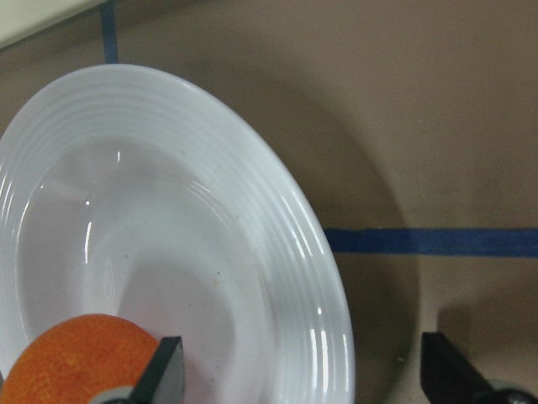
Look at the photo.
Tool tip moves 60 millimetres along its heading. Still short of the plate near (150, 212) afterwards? No.
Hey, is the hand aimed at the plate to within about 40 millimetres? No.
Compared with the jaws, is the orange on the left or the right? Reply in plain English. Relative to my fingers, the orange is on my left.
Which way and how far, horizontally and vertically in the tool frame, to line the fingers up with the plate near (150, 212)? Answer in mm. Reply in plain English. In the tool frame, pointing the fingers straight at the plate near (150, 212) calls for a shift of 72 millimetres left and 48 millimetres up.
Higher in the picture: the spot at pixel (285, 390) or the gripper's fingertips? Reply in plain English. The gripper's fingertips are higher in the picture.
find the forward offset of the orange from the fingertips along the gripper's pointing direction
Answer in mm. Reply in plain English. To be level with the orange, the gripper must still advance 5 millimetres.
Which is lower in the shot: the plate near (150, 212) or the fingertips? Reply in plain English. In the shot, the fingertips appear lower than the plate near (150, 212).
